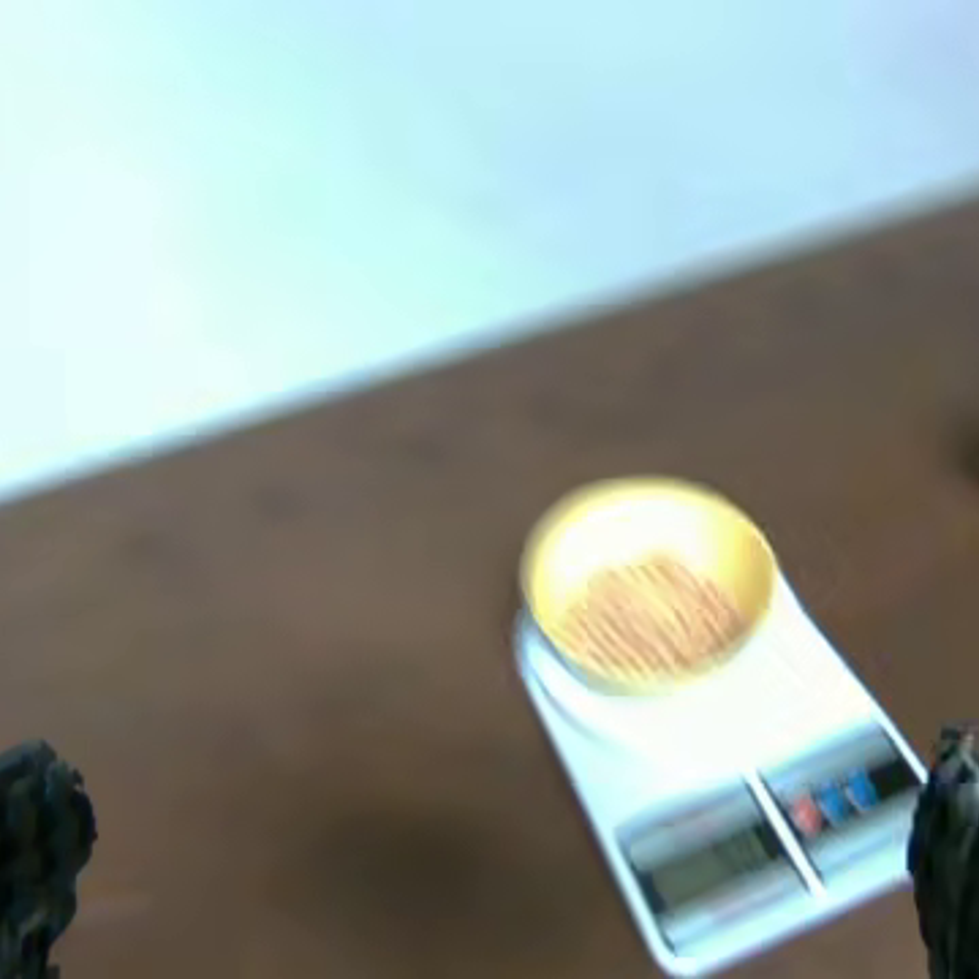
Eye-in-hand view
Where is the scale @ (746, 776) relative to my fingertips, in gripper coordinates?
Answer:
right by 118 mm, down by 238 mm, forward by 250 mm
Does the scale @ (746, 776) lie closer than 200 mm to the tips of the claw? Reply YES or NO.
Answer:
NO
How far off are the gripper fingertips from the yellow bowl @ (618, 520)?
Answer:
approximately 385 mm
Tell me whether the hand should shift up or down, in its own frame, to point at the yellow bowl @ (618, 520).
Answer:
down
